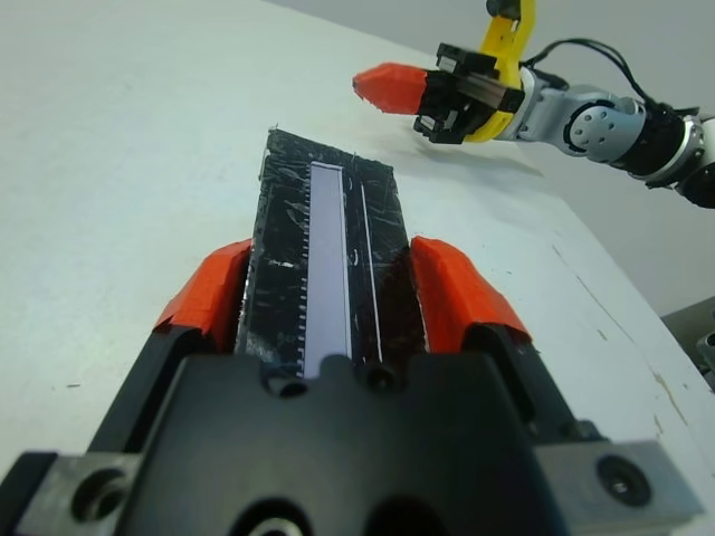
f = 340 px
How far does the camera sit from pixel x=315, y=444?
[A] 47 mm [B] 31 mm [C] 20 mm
A
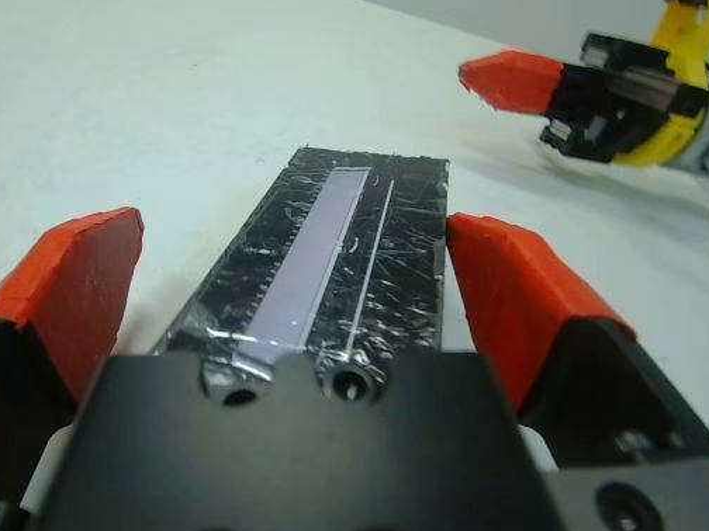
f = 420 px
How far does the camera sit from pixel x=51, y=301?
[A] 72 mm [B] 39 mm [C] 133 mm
A
